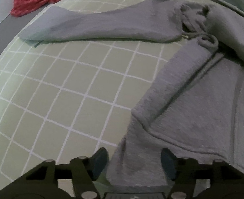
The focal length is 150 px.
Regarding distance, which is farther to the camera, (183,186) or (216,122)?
(216,122)

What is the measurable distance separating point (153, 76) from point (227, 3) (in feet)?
1.415

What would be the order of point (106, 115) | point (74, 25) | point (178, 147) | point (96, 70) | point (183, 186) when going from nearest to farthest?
point (183, 186), point (178, 147), point (106, 115), point (96, 70), point (74, 25)

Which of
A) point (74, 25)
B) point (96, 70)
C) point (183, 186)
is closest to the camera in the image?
point (183, 186)

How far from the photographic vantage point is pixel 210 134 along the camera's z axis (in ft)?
0.496

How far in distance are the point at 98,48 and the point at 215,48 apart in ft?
0.634

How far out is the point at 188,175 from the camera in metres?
0.067

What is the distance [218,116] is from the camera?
0.545ft

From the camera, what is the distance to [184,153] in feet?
0.470

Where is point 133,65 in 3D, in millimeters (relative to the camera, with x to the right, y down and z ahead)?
(16, -50, 213)

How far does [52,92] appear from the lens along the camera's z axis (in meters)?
0.193

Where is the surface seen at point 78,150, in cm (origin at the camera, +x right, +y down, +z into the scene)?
(-5.0, 5.6, 15.9)

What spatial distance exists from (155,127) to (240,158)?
0.402 ft

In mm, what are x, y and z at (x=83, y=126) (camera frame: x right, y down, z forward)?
(-47, 31, 172)

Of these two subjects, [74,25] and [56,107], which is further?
[74,25]

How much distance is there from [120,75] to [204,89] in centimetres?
12.0

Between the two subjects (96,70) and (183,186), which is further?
(96,70)

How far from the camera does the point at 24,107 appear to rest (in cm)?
18.4

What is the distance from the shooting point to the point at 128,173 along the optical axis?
13.7 cm

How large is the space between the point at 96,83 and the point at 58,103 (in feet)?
0.189

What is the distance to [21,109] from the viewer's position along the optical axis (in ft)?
0.599

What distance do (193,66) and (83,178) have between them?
7.52 inches

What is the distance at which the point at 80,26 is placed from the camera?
257 mm
